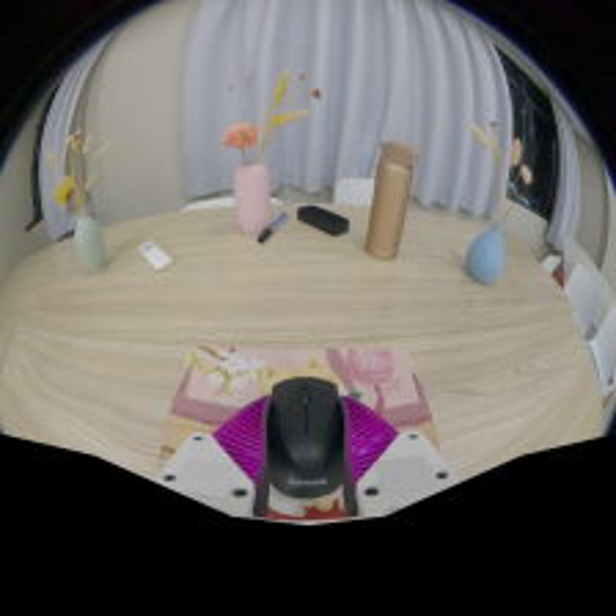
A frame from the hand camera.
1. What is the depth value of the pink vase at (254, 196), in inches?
16.3 in
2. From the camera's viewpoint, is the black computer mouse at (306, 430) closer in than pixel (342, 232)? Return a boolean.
true
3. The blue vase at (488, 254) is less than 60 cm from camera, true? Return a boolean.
true
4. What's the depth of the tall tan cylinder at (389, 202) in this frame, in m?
0.354 m
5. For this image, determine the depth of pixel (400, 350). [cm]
26.7 cm
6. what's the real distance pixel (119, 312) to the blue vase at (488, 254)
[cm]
64.4 cm
